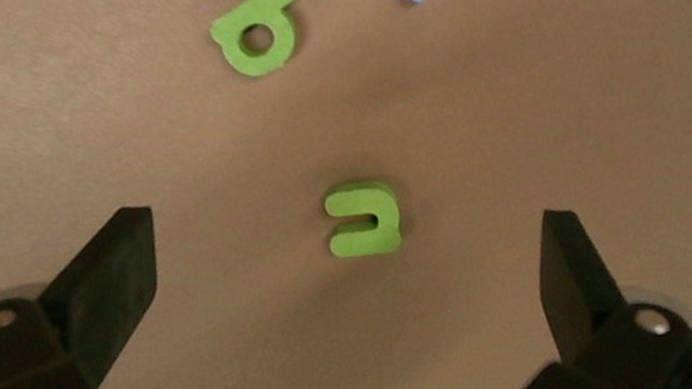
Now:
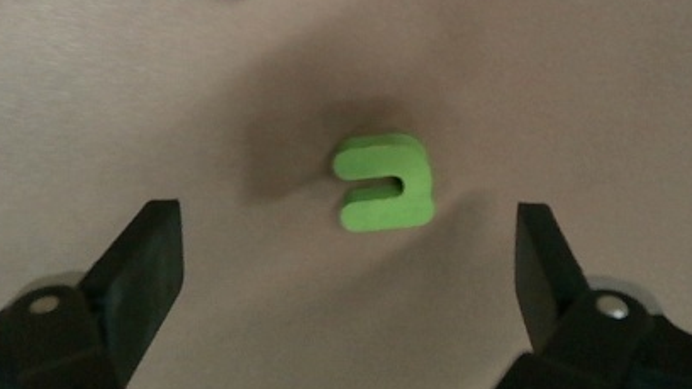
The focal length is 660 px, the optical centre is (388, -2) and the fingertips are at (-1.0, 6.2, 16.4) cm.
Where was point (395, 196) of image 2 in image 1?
[372, 229]
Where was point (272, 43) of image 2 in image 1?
[280, 112]
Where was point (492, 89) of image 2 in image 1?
[445, 147]
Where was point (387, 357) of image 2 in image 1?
[364, 362]
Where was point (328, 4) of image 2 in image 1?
[323, 83]
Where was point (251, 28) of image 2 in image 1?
[265, 100]
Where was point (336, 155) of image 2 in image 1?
[327, 197]
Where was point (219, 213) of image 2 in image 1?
[234, 244]
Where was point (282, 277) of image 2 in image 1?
[282, 295]
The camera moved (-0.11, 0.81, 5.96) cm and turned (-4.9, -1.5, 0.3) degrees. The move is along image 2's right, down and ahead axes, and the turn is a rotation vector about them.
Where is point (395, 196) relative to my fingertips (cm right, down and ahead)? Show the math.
Same point in image 1: (372, 229)
Lens distortion: small
With the camera's turn undone = (372, 229) rotated by (4.9, 1.5, -0.3) degrees = (391, 167)
Disparity in y = 167 - 196 = -29 px
Pixels from centre = 167 - (-2) = 169 px
Depth = (focal length * move down - pixels from centre * move ahead) / disparity = (660 * 0.81 - 169 * 5.96) / (-29) = (534.6 - 1007.24) / (-29) = -472.64 / (-29) = 16.3 cm
Right of the camera = (x - centre x) * depth / focal length = (395 - 388) * 16.3 / 660 = 0.2 cm
Down from the camera = (y - centre y) * depth / focal length = (196 - (-2)) * 16.3 / 660 = 4.9 cm
Offset = (right, down, depth) - fingertips = (0.2, 4.9, 16.3) - (-1.0, 6.2, 16.4) = (1.2, -1.3, -0.1) cm
Would the fingertips close on that exact spot? maybe
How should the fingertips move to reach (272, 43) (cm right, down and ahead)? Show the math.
Same point in image 1: (280, 112)
Lens distortion: small
With the camera's turn undone = (280, 112) rotated by (4.9, 1.5, -0.3) degrees = (299, 55)
Disparity in x = 299 - 272 = 27 px
Pixels from centre = 299 - 388 = -89 px
Depth = (focal length * move right - pixels from centre * move ahead) / disparity = (660 * (-0.11) - (-89) * 5.96) / 27 = (-72.6 - (-530.44)) / 27 = 457.84 / 27 = 17.0 cm
Right of the camera = (x - centre x) * depth / focal length = (272 - 388) * 17.0 / 660 = -3.0 cm
Down from the camera = (y - centre y) * depth / focal length = (43 - (-2)) * 17.0 / 660 = 1.2 cm
Offset = (right, down, depth) - fingertips = (-3.0, 1.2, 17.0) - (-1.0, 6.2, 16.4) = (-2.0, -5.0, 0.6) cm
Would the fingertips close on that exact spot? no
